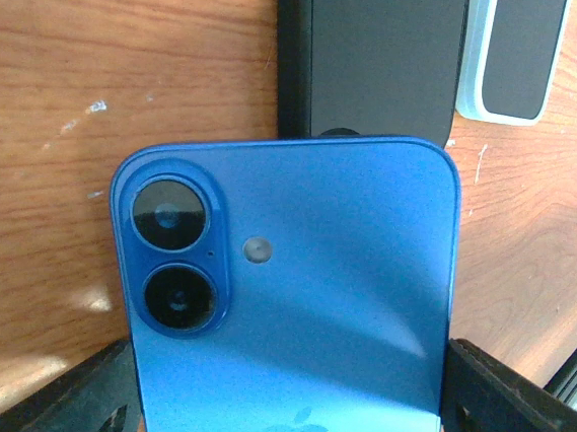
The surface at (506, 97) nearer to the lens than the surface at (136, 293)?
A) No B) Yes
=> A) No
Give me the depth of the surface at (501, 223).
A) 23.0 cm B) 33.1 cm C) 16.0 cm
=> A) 23.0 cm
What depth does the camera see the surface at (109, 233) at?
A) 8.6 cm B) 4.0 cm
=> A) 8.6 cm
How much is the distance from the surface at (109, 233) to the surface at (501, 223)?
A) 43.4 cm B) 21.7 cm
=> B) 21.7 cm
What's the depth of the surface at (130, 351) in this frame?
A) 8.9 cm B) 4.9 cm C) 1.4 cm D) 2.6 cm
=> A) 8.9 cm
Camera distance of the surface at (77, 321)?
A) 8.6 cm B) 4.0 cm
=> A) 8.6 cm
